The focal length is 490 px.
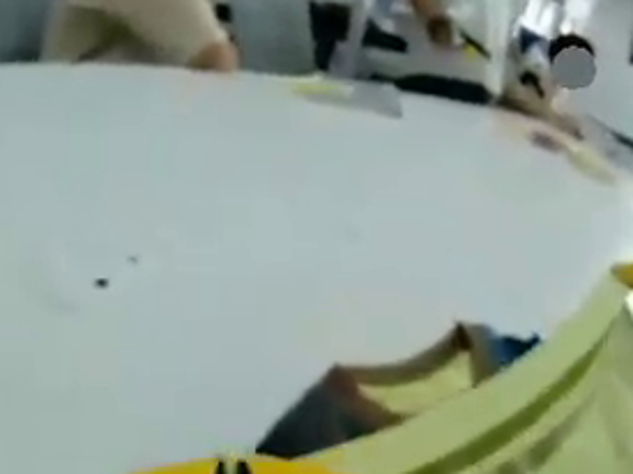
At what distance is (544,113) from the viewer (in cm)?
173.6

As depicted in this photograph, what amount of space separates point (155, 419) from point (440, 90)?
60.25 inches

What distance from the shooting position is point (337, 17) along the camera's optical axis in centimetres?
260.5

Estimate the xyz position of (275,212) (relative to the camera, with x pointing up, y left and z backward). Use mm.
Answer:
(22, 38, -449)

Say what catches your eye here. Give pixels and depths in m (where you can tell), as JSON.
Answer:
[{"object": "brown collar", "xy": [403, 373], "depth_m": 0.302}, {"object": "shirt", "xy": [542, 461]}]

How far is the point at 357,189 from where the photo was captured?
55.2 cm

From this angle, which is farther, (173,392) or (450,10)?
(450,10)

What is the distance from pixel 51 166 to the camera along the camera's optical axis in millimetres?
407

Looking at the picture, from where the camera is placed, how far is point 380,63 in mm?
2515

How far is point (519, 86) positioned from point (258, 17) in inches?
39.67

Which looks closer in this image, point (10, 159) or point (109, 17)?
point (10, 159)

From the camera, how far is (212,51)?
3.003 feet

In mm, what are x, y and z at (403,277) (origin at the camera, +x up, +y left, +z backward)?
(-34, -75, -414)

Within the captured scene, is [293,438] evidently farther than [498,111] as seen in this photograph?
No

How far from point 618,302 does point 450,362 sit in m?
0.143

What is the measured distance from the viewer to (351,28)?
2.417 meters

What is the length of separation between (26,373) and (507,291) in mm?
409

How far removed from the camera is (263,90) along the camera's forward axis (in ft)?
2.797
